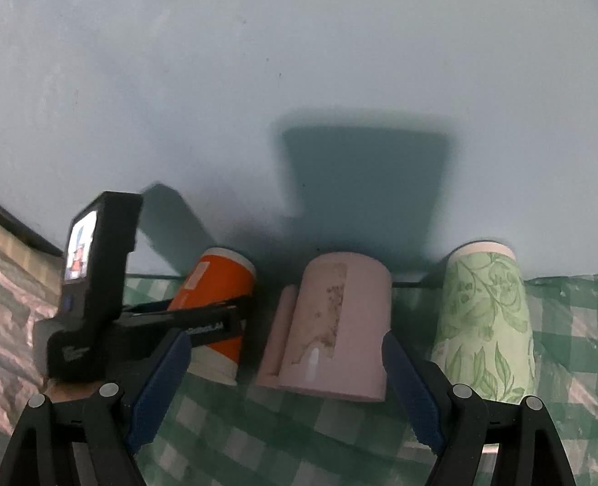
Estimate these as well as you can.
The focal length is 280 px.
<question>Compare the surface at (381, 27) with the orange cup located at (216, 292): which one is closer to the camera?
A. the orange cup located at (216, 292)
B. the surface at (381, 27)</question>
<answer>B.</answer>
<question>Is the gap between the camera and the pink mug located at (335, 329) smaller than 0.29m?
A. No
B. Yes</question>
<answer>B.</answer>
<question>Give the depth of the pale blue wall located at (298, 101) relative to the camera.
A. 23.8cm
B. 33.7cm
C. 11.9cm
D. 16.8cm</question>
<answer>C.</answer>
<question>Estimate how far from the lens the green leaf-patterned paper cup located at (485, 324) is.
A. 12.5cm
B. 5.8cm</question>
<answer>A.</answer>
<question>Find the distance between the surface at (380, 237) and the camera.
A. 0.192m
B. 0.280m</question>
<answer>A.</answer>
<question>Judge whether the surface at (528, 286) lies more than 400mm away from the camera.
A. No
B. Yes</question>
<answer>A.</answer>
